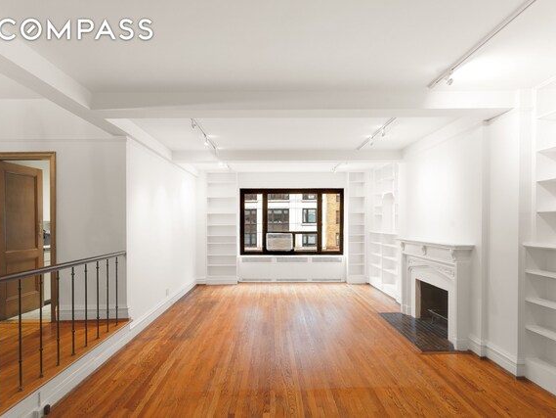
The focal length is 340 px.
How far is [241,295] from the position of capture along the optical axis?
702 cm

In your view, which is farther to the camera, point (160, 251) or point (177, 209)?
point (177, 209)

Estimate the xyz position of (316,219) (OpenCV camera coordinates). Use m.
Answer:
(0.99, 0.28, 8.79)

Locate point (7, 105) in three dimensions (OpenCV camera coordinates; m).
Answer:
(-3.41, -1.31, 4.42)

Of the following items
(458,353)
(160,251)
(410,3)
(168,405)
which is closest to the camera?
(410,3)

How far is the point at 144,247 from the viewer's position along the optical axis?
194 inches

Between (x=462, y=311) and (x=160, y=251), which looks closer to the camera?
(x=462, y=311)

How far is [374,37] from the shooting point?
7.58 feet

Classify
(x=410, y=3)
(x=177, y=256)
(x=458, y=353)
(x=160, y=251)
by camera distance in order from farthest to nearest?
1. (x=177, y=256)
2. (x=160, y=251)
3. (x=458, y=353)
4. (x=410, y=3)

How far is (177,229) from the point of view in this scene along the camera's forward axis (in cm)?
663

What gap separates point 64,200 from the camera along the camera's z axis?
4363mm

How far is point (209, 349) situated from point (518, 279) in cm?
334

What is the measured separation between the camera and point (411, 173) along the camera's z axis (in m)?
5.59

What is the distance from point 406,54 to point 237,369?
3.23 meters

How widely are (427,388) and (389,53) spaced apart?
286cm

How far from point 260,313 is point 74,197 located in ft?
10.4

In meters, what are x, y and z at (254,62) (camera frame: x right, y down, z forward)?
(-0.18, -1.16, 2.69)

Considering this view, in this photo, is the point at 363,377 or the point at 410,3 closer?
the point at 410,3

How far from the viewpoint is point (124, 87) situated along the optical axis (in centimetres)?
324

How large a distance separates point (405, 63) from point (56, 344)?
14.0 feet

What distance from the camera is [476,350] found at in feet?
12.2

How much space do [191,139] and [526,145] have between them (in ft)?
14.1

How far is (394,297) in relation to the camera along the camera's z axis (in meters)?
6.47
